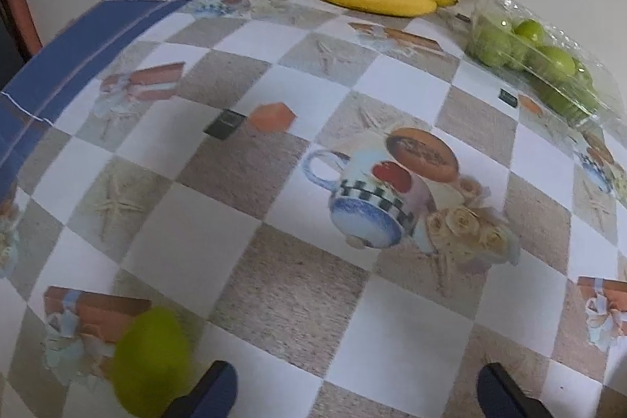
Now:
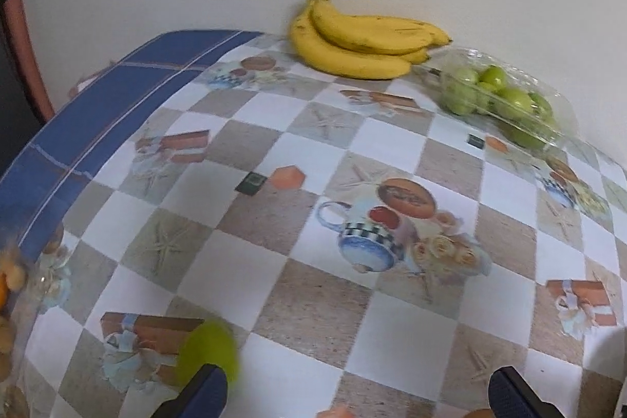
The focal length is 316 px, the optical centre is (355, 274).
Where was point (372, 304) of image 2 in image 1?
[367, 292]
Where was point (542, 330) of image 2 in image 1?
[568, 338]
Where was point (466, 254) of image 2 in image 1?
[491, 235]
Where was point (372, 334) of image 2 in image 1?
[364, 333]
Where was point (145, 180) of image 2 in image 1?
[105, 122]
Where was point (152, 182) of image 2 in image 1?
[111, 124]
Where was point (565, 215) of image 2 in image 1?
[601, 201]
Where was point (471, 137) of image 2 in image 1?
[502, 93]
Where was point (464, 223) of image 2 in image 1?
[492, 194]
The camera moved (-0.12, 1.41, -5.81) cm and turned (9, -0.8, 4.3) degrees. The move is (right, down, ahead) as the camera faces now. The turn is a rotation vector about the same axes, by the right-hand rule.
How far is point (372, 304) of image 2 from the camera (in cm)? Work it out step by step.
Match in image 1: (367, 292)
Lens distortion: small
Without the rotation = (367, 292) rotated by (-9, 0.8, -4.3) degrees = (375, 341)
Shift in y = 341 − 304 = 37 px
Pixels from centre = 341 − 274 = 67 px
Depth = (focal length × move down − pixels from centre × move ahead) ÷ shift = (316 × 1.41 − 67 × (-5.81)) ÷ 37 = (445.56 − (-389.27)) ÷ 37 = 834.83 ÷ 37 = 22.6 cm
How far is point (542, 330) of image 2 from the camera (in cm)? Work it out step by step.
Match in image 1: (568, 338)
Lens distortion: too large to triangulate
Depth by eye ≈ 23.0 cm
